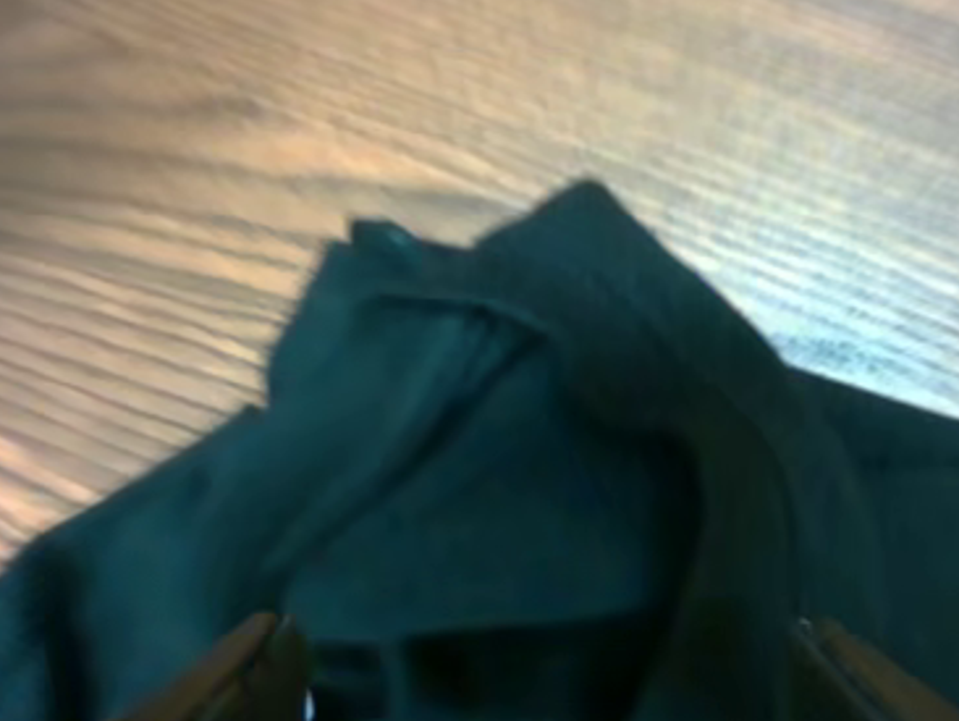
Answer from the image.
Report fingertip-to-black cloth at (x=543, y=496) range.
0.094 metres.

